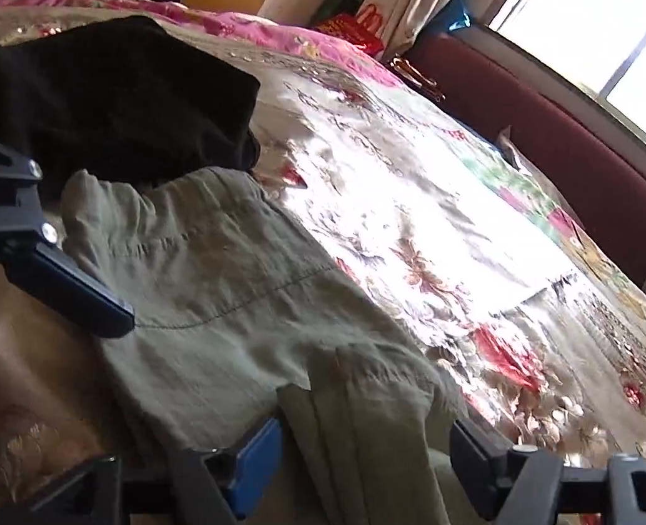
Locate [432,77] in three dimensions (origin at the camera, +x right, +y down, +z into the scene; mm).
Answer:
(538, -962, 2211)

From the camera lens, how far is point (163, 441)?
143mm

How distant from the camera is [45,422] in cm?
14.9

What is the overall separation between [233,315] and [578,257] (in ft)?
2.832

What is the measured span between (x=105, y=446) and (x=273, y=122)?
1.418 feet

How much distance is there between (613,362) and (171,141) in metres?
0.621

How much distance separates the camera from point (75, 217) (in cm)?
20.3

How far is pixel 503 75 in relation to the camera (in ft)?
6.789

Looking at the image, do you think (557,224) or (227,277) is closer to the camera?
(227,277)

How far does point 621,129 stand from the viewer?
6.219ft

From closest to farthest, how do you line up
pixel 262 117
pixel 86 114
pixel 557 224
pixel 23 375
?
pixel 23 375 → pixel 86 114 → pixel 262 117 → pixel 557 224

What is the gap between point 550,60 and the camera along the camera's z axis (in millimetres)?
2137

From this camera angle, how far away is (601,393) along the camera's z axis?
0.483m

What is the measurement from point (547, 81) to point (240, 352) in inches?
94.09

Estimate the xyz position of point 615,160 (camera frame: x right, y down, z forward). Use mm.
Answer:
(1350, -521, 1838)

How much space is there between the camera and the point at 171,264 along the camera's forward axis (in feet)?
0.830

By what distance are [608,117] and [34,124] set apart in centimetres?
239.4

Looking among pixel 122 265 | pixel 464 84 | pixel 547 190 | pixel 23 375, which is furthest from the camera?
pixel 464 84

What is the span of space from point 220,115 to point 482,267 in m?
0.351

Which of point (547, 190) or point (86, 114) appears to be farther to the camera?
point (547, 190)

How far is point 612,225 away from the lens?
185.9cm

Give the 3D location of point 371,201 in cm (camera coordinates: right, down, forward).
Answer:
(5.4, -7.0, 52.5)
